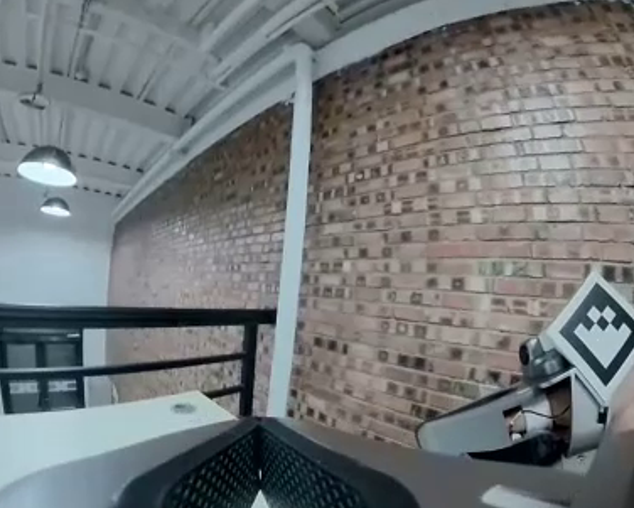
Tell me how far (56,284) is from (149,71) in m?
4.79

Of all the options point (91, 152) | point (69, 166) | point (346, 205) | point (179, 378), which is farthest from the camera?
point (91, 152)

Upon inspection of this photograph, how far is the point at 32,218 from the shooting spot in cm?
321.5

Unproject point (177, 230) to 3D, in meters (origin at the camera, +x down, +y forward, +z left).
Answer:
(-0.282, 2.387, 1.410)

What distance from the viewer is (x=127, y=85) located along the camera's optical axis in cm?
192.2

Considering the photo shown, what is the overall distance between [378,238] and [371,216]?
10.7 centimetres

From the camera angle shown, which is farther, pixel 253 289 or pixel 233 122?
pixel 233 122

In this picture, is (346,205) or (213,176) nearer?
(346,205)

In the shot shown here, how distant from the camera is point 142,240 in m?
3.18

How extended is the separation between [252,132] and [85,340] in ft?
19.34

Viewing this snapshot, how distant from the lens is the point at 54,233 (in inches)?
141.40

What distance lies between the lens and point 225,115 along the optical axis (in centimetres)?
202.3

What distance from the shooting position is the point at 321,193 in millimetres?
1353

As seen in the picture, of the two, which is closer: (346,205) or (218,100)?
(346,205)

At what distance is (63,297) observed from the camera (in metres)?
3.67

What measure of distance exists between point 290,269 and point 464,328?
743mm

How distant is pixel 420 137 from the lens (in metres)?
1.08

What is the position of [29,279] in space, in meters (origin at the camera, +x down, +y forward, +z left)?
(0.257, 3.107, 5.630)

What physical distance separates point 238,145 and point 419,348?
1.86 metres

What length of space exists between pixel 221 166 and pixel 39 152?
4.864 ft

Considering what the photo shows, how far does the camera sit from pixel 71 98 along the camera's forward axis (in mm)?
1569

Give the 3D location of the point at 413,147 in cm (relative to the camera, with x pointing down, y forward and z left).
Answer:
(-46.1, 109.8, -42.5)

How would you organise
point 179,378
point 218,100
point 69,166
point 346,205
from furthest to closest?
point 218,100 → point 179,378 → point 69,166 → point 346,205
